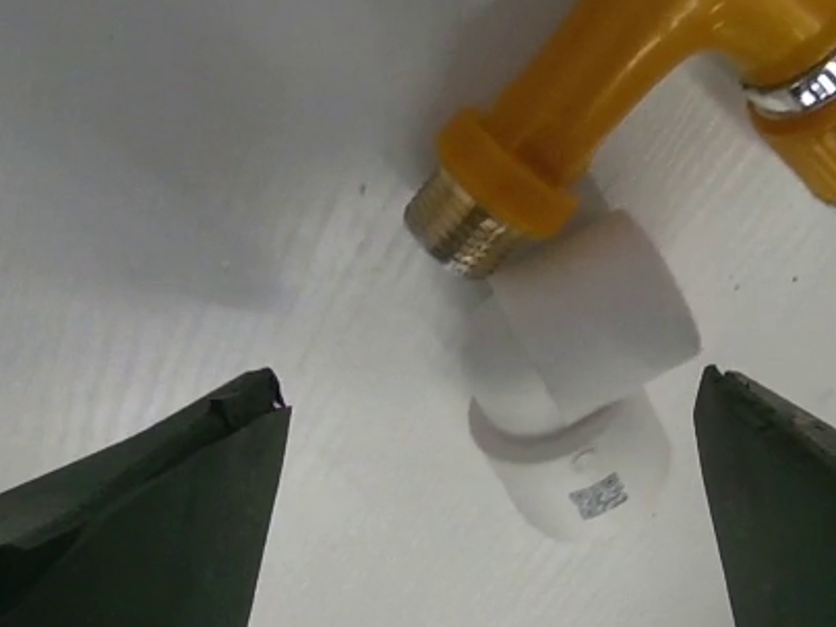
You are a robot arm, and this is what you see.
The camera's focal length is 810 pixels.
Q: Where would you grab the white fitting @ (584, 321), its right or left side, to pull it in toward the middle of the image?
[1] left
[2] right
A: 1
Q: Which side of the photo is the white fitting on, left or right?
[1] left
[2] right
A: 2
